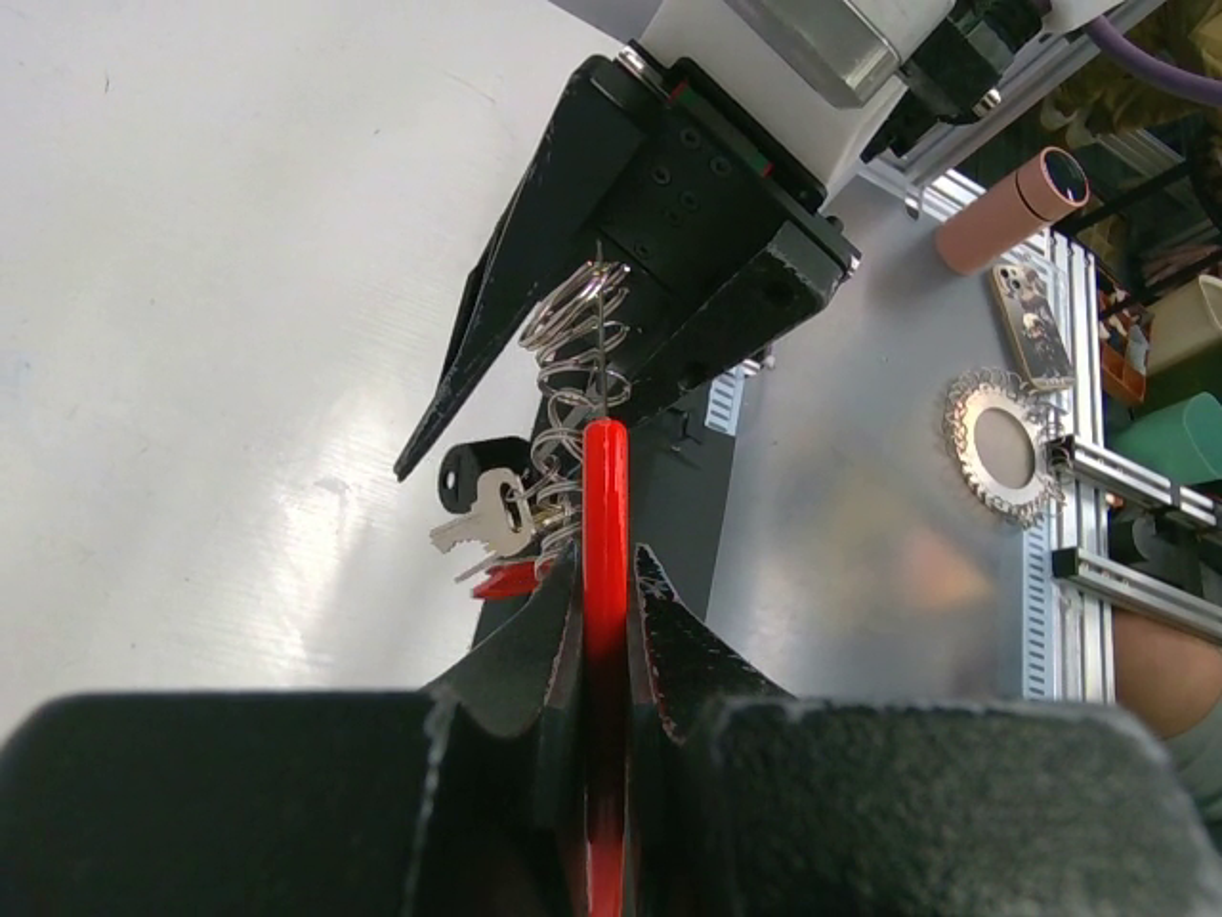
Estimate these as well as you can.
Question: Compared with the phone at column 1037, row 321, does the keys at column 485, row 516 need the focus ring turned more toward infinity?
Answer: no

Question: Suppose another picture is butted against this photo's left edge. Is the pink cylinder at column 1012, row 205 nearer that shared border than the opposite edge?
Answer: no

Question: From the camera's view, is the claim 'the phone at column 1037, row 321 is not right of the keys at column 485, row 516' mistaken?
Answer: yes

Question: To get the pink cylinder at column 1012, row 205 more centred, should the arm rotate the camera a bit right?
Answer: yes

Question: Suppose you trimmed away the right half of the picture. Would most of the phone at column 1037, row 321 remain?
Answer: no

